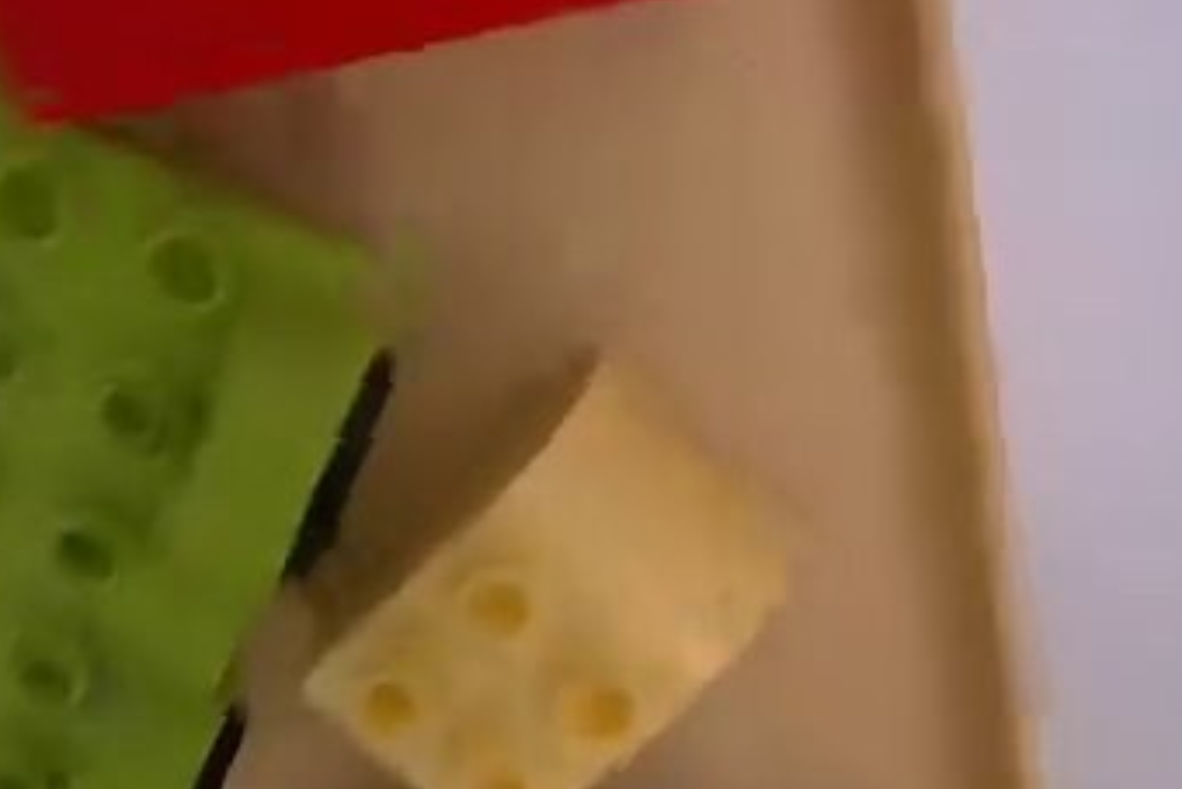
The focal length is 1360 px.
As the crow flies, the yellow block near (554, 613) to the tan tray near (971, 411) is 5 cm.
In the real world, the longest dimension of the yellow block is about 5 cm.
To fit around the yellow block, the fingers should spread 3 cm.
